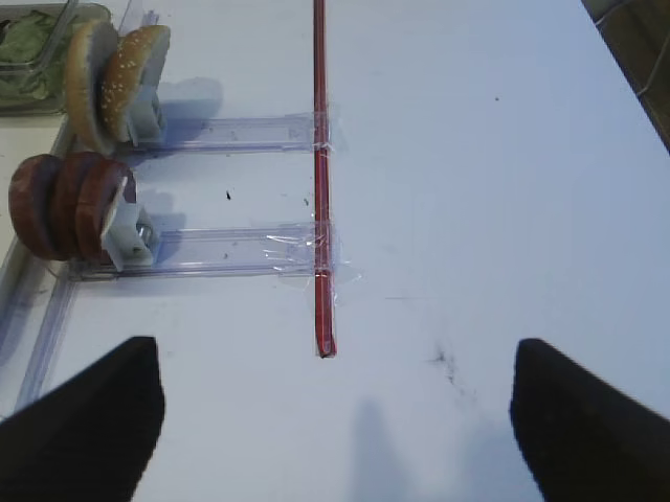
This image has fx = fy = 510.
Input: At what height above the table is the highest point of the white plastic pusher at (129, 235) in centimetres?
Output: about 5.4 cm
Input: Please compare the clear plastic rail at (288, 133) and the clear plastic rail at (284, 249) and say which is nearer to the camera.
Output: the clear plastic rail at (284, 249)
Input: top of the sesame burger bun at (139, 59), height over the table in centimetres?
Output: about 8.7 cm
